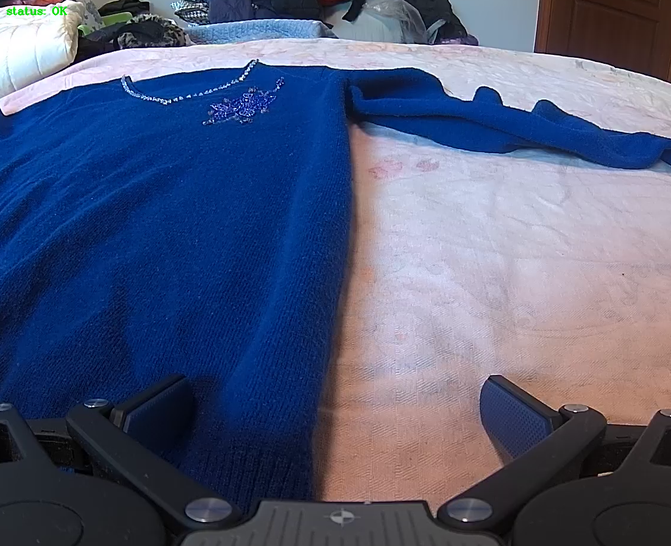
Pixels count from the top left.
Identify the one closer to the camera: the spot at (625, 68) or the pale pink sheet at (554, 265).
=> pale pink sheet at (554, 265)
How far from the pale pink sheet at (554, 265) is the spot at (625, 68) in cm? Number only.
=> 235.6
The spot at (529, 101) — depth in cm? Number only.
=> 40.6
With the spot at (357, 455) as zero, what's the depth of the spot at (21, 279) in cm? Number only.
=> 5.0
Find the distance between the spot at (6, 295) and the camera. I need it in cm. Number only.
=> 16.7
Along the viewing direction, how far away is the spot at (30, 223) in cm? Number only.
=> 22.1
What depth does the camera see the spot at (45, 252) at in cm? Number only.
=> 19.1
